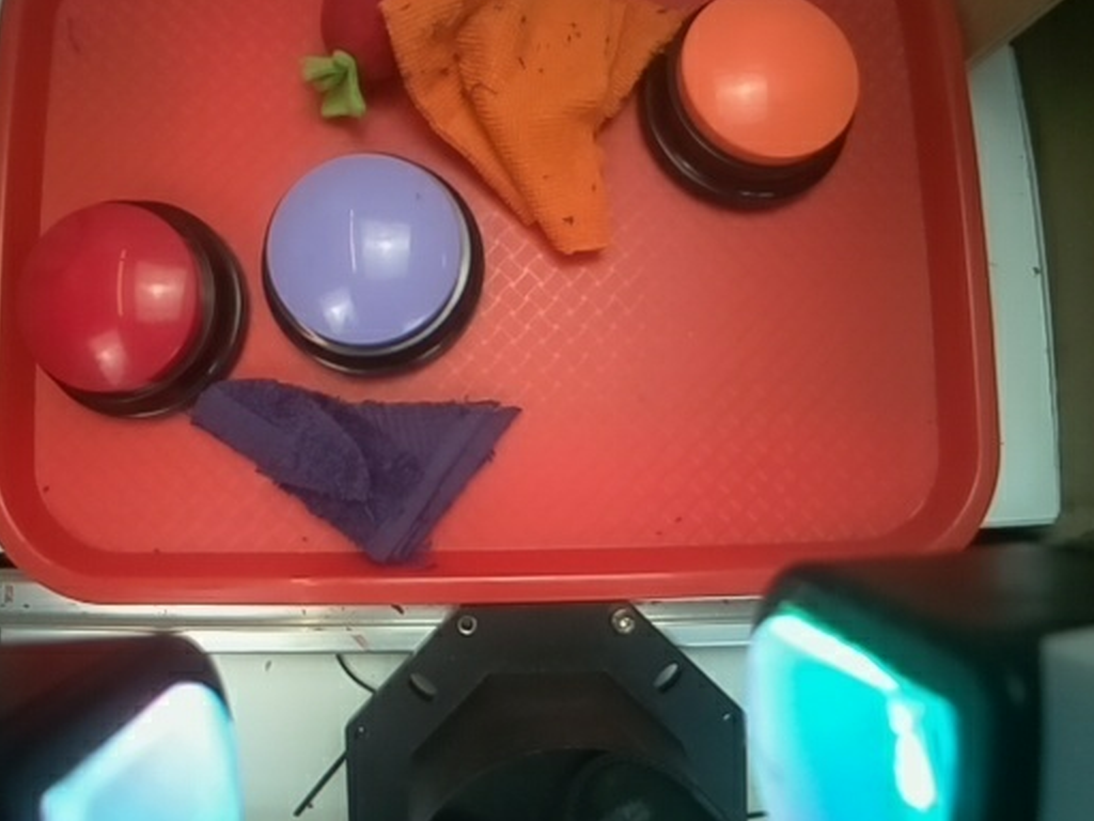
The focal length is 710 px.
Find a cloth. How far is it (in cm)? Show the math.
Pixel: (524, 86)
Opposite edges: (389, 45), (609, 119)
Span in the image = √((609 - 389)² + (119 - 45)²) = 232 px
Actual span ≈ 9.0 cm
Depth = focal length × actual span / span in the image = 710 × 9.0 / 232 = 27.5 cm
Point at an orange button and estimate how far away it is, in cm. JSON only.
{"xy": [768, 78], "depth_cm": 25.9}
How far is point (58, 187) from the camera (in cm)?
29.3
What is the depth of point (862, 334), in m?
0.295
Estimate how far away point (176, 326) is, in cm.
26.4
